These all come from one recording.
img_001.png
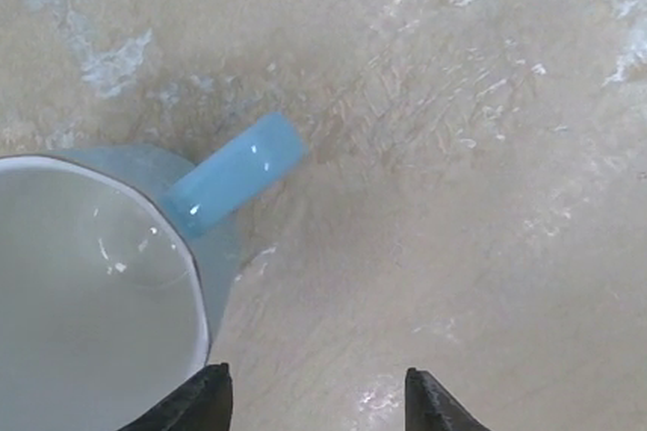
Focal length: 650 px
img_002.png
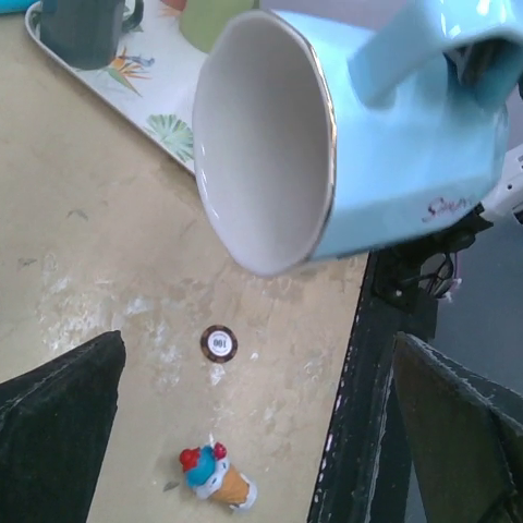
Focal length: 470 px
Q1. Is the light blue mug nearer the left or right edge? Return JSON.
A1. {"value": "right"}

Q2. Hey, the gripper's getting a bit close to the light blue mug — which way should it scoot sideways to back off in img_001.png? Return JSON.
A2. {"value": "right"}

